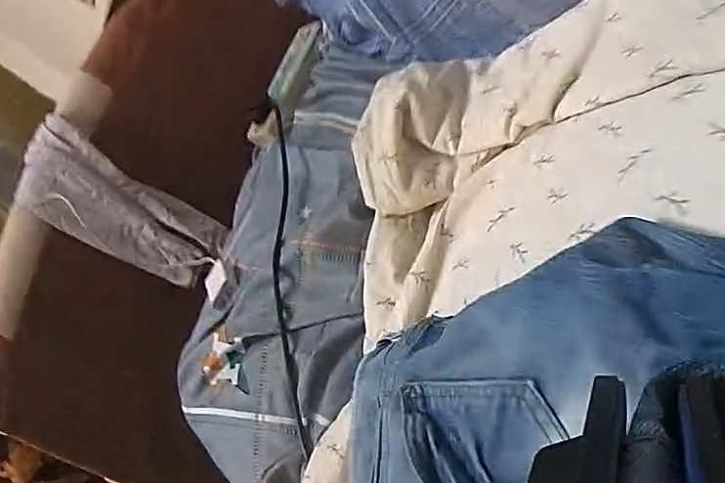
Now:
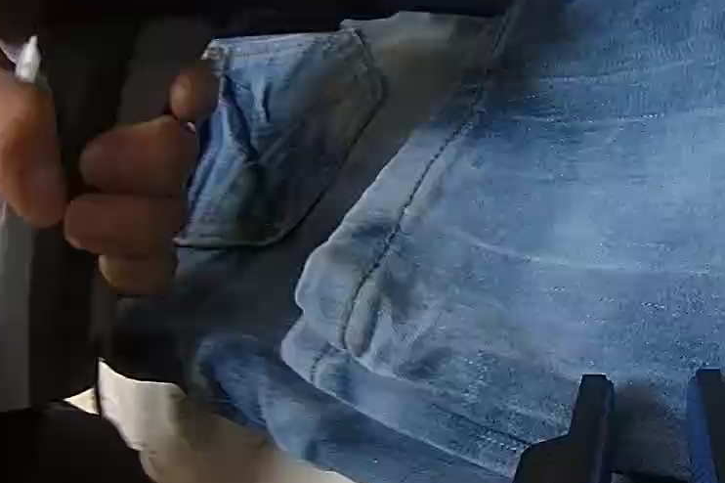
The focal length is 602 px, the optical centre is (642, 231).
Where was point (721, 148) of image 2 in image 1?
out of view
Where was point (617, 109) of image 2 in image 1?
out of view
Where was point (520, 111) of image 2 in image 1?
out of view
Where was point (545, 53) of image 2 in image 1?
out of view
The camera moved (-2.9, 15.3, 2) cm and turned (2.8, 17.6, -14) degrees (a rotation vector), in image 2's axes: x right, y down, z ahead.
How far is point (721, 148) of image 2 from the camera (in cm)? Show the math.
Same point in image 1: out of view, so can't triangulate
Depth by eye: about 13.8 cm
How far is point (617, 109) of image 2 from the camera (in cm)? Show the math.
Same point in image 1: out of view, so can't triangulate
Depth by eye: about 15.7 cm
